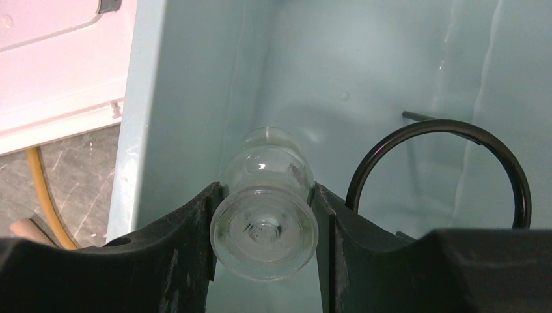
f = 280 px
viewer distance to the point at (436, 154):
24.7 centimetres
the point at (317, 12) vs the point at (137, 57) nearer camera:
The point at (137, 57)
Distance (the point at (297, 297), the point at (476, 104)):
23.2 centimetres
